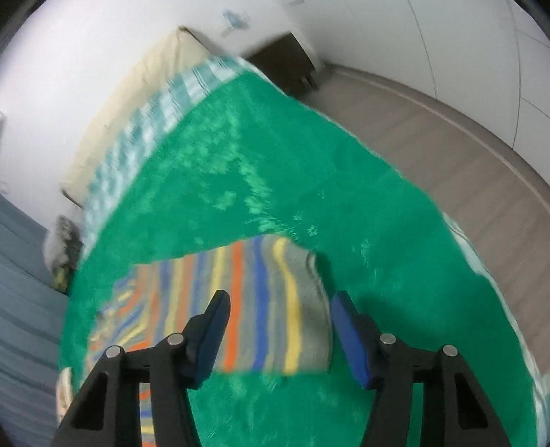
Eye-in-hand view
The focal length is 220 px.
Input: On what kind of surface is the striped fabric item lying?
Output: It is lying on what appears to be a bed with a green, patterned cover.
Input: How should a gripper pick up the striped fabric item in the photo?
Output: It should pinch a raised fold or edge of the fabric and lift it slowly.
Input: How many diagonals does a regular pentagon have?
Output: Five diagonals
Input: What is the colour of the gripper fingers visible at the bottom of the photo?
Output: Black
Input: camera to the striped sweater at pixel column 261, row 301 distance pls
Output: 160 millimeters.
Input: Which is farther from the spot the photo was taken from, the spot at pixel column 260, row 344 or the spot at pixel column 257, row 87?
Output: The spot at pixel column 257, row 87.
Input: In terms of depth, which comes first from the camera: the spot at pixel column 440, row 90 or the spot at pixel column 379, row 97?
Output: The spot at pixel column 440, row 90.
